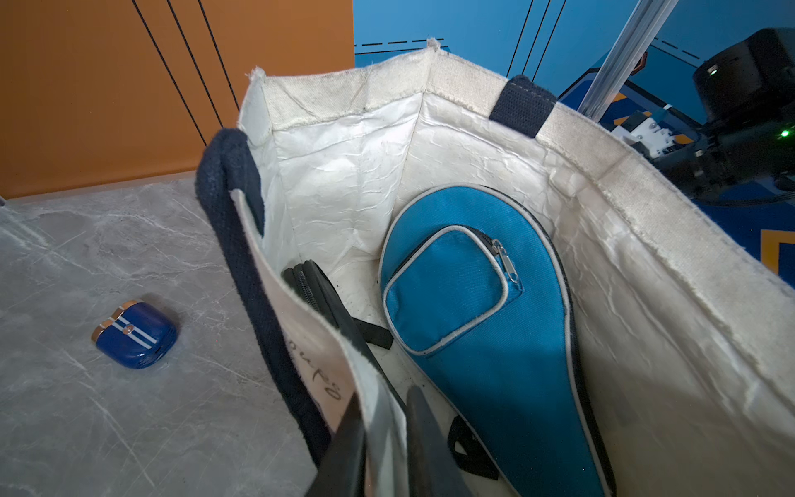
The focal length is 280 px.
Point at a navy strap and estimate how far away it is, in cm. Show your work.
Location: (526, 102)
Edge pixels: (500, 93), (546, 117)
Apparent size = sqrt((546 - 500)^2 + (117 - 93)^2) = 52 px
True size ≈ 3.7 cm
Distance = focal length * true size / apparent size = 280 * 3.7 / 52 = 19.9 cm
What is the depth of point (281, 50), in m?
0.425
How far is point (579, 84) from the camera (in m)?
0.665
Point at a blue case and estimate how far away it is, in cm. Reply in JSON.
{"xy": [476, 301], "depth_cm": 23.2}
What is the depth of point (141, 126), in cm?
43.9
